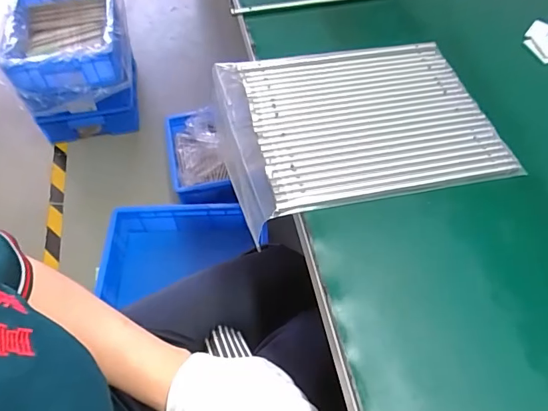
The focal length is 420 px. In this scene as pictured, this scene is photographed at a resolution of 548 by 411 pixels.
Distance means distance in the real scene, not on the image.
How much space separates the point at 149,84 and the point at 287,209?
1.661 metres

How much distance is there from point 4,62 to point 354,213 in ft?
3.744

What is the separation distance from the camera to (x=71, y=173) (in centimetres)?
155.3

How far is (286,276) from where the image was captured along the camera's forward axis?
0.527 m

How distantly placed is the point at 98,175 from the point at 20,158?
10.69 inches

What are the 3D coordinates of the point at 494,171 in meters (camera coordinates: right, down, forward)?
(0.196, -0.030, 0.377)

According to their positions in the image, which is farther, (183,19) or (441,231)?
(183,19)

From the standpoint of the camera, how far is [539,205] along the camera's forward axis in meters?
0.359

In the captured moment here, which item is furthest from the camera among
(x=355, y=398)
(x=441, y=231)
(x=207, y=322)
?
(x=207, y=322)

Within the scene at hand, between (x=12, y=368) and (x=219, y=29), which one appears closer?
(x=12, y=368)

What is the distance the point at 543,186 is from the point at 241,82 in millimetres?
296

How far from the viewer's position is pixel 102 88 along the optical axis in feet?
3.921

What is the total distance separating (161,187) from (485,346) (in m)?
1.443

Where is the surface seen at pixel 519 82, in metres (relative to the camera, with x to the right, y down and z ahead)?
(0.272, -0.137, 0.469)

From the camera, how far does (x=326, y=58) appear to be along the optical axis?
1.481ft

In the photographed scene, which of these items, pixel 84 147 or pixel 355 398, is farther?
pixel 84 147

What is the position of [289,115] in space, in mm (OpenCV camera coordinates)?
(15, -87, 407)

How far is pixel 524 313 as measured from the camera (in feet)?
1.003

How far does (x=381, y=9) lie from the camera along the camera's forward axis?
1.767ft

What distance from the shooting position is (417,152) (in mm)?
388

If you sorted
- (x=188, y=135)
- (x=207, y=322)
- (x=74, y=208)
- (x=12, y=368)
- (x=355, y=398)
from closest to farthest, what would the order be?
(x=12, y=368) < (x=355, y=398) < (x=207, y=322) < (x=188, y=135) < (x=74, y=208)

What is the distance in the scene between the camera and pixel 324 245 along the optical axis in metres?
0.334

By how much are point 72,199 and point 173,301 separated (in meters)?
1.216
